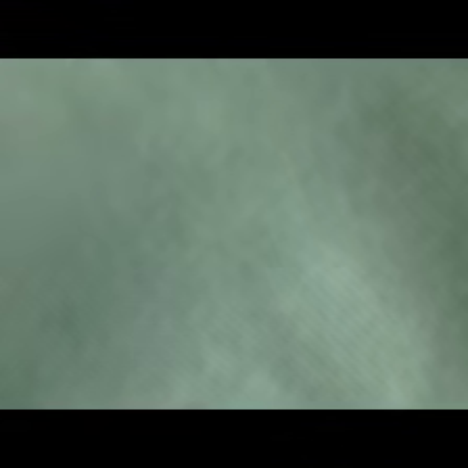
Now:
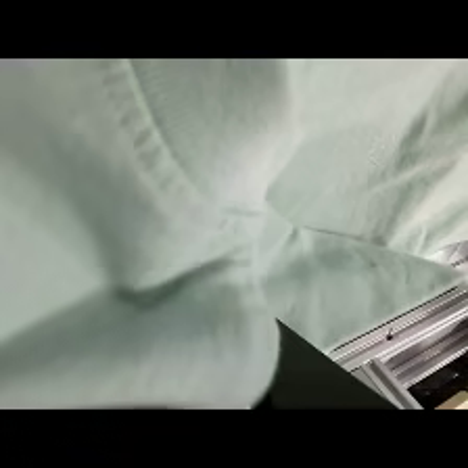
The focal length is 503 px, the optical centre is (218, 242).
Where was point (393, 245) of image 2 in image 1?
out of view
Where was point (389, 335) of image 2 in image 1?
out of view
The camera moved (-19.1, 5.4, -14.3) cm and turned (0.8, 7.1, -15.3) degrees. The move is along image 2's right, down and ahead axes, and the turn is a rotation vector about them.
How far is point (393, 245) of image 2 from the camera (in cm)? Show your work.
In image 1: out of view, so can't triangulate
Depth by eye ≈ 26.4 cm
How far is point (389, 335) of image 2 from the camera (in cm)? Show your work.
In image 1: out of view, so can't triangulate
Depth by eye ≈ 40.5 cm
